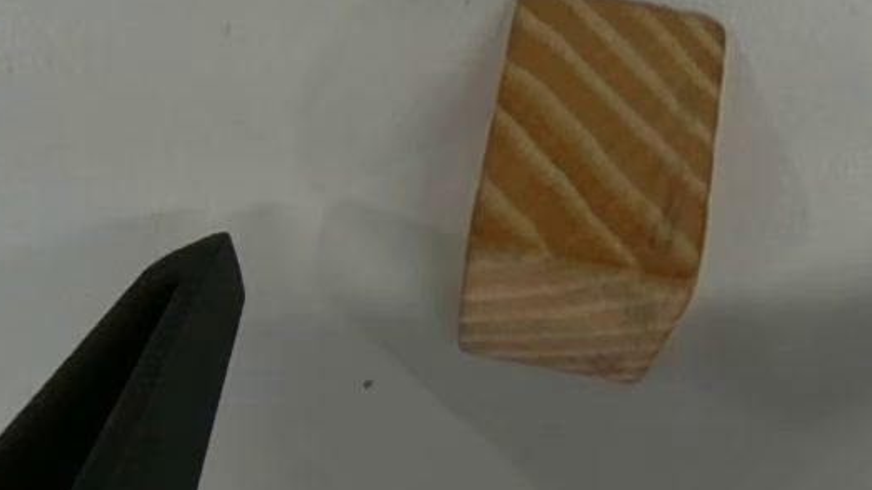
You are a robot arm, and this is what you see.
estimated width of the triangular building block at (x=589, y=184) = 1.0 inches
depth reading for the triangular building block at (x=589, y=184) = 4.7 inches
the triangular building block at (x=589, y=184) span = 1.8 inches
